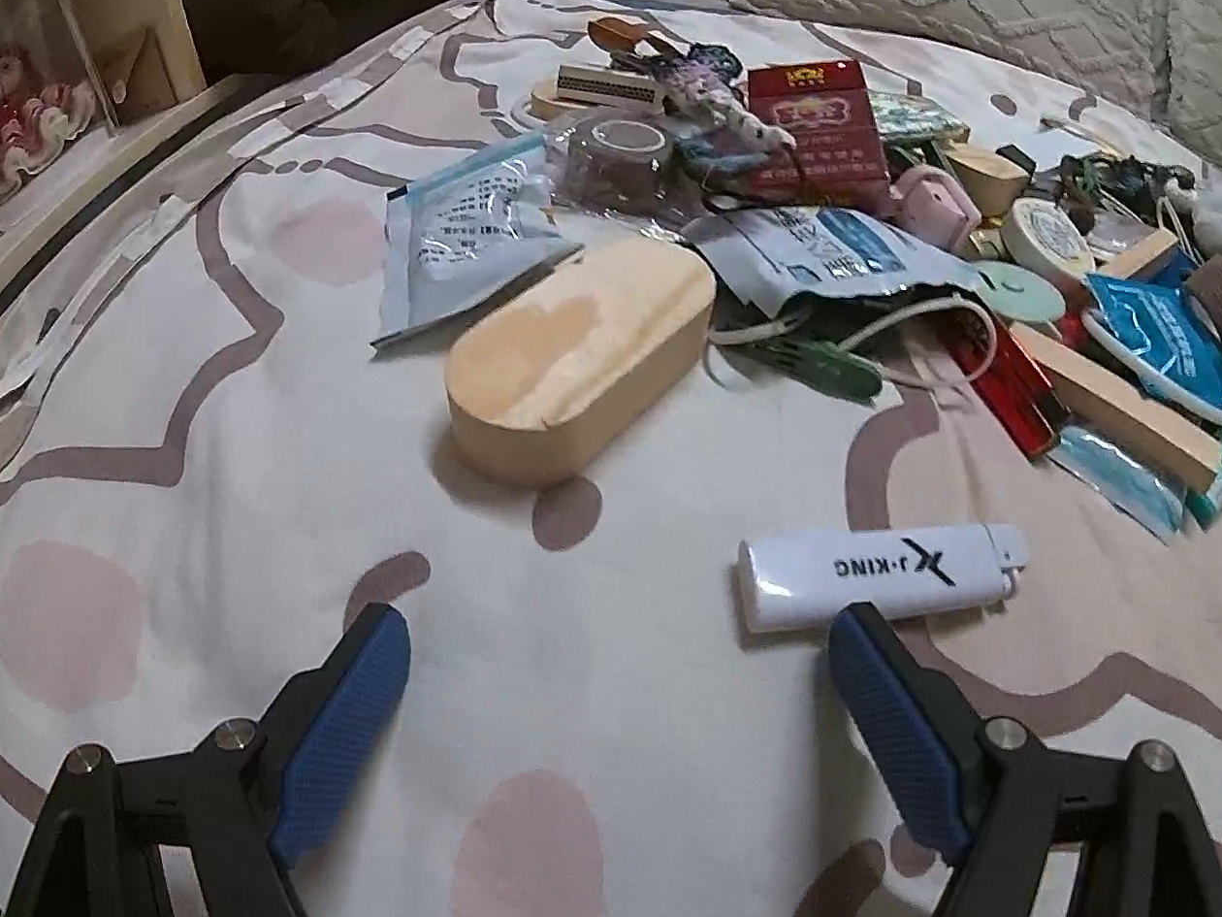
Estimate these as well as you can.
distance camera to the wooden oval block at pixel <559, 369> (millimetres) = 134
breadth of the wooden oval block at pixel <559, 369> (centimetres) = 4.2
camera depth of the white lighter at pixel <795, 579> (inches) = 4.6
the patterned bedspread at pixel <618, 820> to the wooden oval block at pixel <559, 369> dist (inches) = 3.8
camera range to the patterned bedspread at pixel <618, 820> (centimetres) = 9.3
